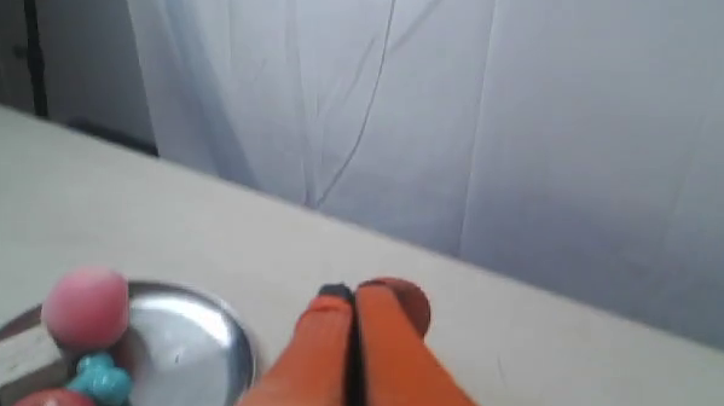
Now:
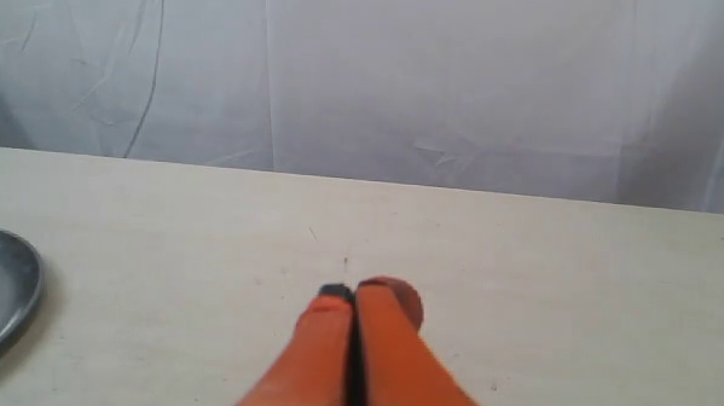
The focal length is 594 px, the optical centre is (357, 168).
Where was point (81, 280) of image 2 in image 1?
hidden
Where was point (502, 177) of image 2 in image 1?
[721, 305]
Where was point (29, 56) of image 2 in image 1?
[257, 90]
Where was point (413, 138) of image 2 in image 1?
[622, 241]
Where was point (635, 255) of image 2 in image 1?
out of view
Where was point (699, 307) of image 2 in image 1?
out of view
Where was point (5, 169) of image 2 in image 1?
[228, 211]
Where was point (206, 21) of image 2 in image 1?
[420, 87]
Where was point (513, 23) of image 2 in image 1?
out of view
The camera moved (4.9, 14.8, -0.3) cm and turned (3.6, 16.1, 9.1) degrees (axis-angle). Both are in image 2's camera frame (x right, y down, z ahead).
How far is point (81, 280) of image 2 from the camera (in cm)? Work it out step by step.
Match in image 1: hidden, so can't triangulate
Depth by eye ~ 50.9 cm
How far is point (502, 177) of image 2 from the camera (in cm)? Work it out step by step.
Match in image 1: (721, 305)
Lens distortion: small
Without the rotation = (721, 305) rotated by (-3.6, -16.1, -9.1) degrees = (541, 285)
Disparity in y = 285 - 177 = 108 px
Pixels from centre = 285 - 168 = 117 px
Depth = (focal length * move down - pixels from centre * move ahead) / disparity = (594 * 14.8 - 117 * (-0.3)) / 108 = (8791.2 - (-35.1)) / 108 = 8826.3 / 108 = 81.7 cm
